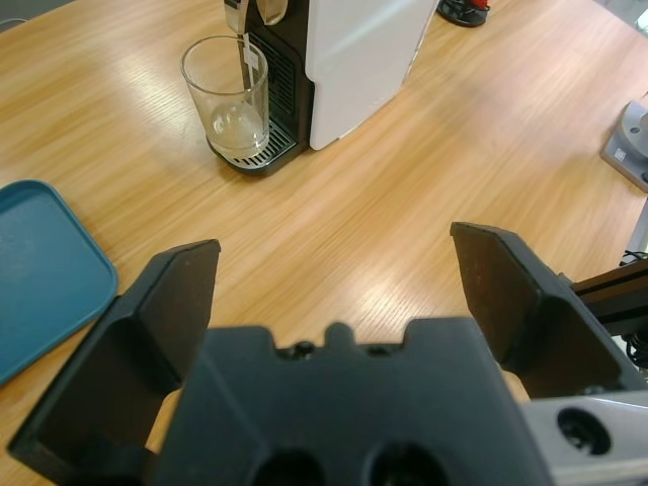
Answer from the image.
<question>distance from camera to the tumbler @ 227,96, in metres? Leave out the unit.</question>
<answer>0.247</answer>
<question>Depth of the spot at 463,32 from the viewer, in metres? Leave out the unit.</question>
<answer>0.520</answer>
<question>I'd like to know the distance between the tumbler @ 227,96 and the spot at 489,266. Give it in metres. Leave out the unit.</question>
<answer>0.246</answer>
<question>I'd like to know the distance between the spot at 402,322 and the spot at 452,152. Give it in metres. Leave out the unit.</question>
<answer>0.254</answer>
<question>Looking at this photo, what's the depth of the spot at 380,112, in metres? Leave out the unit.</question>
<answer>0.419</answer>
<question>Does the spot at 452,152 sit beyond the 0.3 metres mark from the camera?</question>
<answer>yes</answer>
